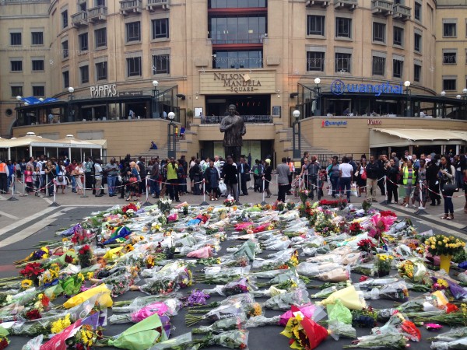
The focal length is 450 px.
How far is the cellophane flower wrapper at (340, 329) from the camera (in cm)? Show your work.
Edge pixels: (327, 330), (355, 330)
Real span ≈ 33.4 cm
Span in the image = 355 − 327 = 28 px
Distance = focal length × real span / span in the image = 450 × 33.4 / 28 = 536.8 cm
